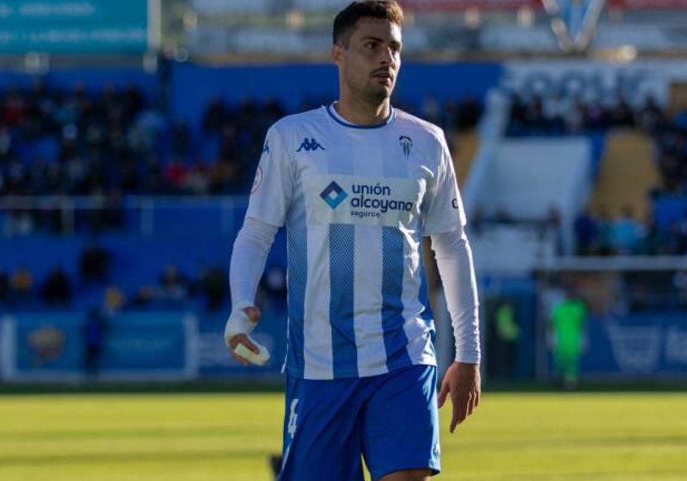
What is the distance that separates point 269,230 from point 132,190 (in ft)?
115

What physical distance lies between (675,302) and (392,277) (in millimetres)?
28558

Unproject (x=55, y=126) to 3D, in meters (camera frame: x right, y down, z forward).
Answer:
(-7.14, -2.83, 46.04)

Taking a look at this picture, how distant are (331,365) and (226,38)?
45.0 metres

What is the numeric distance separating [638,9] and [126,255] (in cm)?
1753

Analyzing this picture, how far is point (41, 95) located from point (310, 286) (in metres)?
41.3

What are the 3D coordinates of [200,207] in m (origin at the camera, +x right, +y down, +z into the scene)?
(-3.07, -0.71, 40.04)

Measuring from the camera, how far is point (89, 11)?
166 feet

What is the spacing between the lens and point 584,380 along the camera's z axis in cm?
3437

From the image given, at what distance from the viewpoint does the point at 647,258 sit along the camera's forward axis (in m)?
35.7

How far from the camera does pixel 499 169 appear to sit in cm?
4483

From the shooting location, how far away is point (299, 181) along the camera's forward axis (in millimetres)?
7066

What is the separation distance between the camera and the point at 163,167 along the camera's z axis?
1737 inches

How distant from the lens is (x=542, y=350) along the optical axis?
34.9 meters

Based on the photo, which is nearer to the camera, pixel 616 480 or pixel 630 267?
pixel 616 480

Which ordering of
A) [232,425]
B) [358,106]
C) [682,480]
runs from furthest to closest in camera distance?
[232,425] → [682,480] → [358,106]

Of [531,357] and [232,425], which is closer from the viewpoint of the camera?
[232,425]

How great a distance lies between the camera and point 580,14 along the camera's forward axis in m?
45.5

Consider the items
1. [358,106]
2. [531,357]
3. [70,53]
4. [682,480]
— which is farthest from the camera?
[70,53]

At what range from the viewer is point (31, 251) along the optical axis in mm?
39670

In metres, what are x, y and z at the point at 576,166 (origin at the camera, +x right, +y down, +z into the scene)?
(5.52, -1.75, 44.05)

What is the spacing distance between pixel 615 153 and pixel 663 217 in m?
5.83

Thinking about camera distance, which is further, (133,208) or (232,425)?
(133,208)
